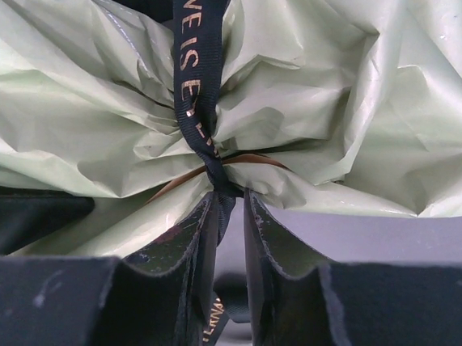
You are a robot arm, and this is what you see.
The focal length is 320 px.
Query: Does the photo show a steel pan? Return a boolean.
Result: false
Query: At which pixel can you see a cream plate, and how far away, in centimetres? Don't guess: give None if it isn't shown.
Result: None
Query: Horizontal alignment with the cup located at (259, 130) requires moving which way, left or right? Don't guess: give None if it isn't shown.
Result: None
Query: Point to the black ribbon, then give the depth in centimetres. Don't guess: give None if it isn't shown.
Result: (194, 78), 11.7cm
